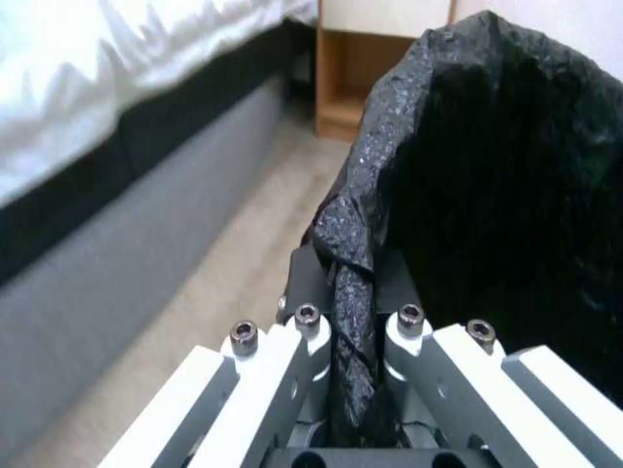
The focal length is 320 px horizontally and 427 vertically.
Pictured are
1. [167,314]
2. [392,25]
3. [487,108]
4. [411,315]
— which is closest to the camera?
[411,315]

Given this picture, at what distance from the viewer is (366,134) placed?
118mm

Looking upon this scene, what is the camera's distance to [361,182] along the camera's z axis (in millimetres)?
109

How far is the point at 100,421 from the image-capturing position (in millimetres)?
483

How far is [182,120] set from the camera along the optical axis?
624 millimetres

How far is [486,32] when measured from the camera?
0.445ft

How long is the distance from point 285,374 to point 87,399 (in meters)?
0.580

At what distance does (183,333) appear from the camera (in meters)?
0.594

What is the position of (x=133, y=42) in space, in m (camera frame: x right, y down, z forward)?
(-0.251, -0.204, 0.442)

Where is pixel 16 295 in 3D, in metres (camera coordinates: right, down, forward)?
(-0.376, 0.055, 0.401)

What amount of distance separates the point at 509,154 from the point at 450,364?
4.94 inches

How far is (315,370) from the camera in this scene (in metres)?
0.092

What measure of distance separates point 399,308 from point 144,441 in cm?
6.8

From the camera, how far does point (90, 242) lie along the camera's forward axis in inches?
18.67

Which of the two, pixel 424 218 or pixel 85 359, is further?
pixel 85 359

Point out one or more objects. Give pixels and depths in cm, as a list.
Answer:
- black bag [350, 312]: 9.5 cm

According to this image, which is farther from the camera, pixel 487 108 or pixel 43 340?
pixel 43 340

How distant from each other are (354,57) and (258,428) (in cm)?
136.0
